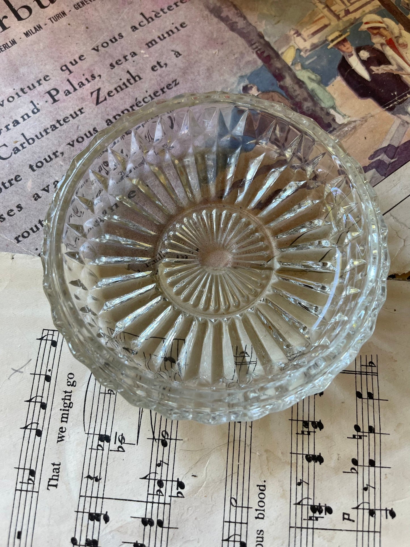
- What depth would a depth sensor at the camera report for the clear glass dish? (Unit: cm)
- Somewhere near 18.6 cm.
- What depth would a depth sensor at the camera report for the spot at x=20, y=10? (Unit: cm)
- Somewhere near 18.8 cm.
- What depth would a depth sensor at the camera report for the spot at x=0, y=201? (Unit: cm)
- Somewhere near 18.1 cm.
